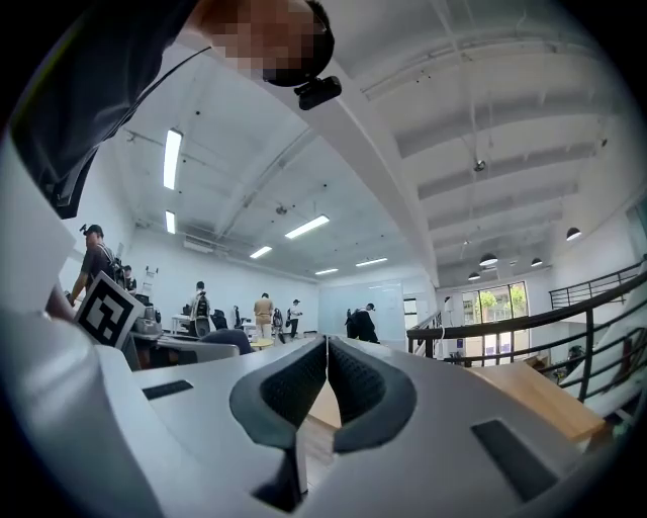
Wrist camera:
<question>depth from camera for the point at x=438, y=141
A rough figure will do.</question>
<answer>1.7 metres</answer>
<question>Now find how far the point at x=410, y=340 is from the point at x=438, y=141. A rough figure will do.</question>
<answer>2.8 metres</answer>
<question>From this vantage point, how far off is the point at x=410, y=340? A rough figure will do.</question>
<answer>1.1 metres</answer>
